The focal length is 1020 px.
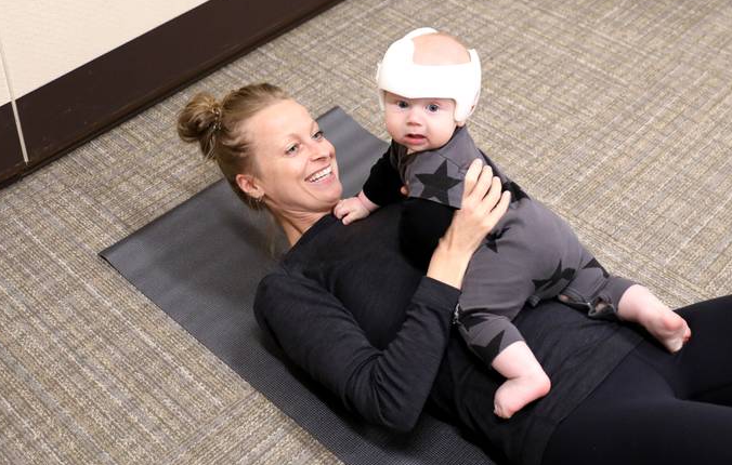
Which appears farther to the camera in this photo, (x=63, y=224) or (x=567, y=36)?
(x=567, y=36)

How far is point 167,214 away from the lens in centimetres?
229

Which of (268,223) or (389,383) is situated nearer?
(389,383)

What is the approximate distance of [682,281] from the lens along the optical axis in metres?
2.14

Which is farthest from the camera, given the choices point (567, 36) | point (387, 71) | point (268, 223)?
point (567, 36)

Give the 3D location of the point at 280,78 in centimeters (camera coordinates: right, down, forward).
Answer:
(-23, -41, 271)

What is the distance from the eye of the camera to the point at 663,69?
2755mm

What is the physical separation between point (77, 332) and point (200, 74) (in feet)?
2.99

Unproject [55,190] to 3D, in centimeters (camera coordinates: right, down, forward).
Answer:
(-72, -10, 240)

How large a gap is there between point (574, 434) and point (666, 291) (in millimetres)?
717

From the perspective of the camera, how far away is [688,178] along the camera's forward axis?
7.88 ft

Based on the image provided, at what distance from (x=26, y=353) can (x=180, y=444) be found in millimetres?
406

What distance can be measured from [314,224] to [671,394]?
694mm

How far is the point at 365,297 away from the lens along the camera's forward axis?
1.73 meters

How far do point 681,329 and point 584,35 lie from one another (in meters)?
1.47

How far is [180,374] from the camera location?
199cm

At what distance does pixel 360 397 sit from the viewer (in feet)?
5.39

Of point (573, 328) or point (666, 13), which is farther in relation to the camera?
point (666, 13)

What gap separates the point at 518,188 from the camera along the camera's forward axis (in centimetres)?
171

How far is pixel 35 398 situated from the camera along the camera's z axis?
1.95 meters

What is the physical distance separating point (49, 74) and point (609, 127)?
4.47 ft

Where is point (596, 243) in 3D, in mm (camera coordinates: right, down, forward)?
(505, 25, 2226)

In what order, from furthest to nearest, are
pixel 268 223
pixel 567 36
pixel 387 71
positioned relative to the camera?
pixel 567 36
pixel 268 223
pixel 387 71
